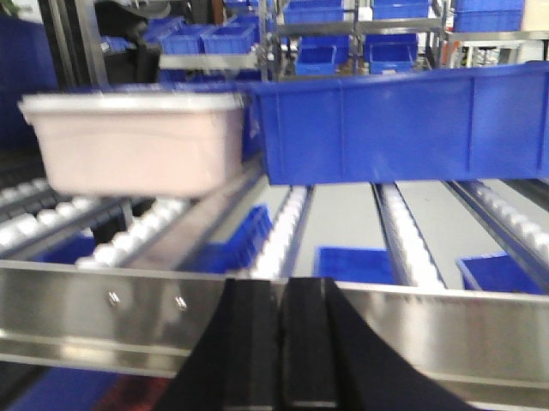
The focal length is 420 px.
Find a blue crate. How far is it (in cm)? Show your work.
Pixel: (403, 124)
Edges: (394, 74), (397, 180)
Apparent size = √((397 − 394)² + (180 − 74)²) = 106 px
Physical size ≈ 16.2 cm
Depth = focal length × physical size / apparent size = 420 × 16.2 / 106 = 64.2 cm
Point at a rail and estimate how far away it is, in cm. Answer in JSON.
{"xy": [104, 318], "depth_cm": 36.4}
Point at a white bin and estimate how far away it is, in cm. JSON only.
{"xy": [138, 141], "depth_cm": 60.1}
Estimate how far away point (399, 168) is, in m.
0.664
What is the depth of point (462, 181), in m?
0.723
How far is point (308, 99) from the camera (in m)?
0.643
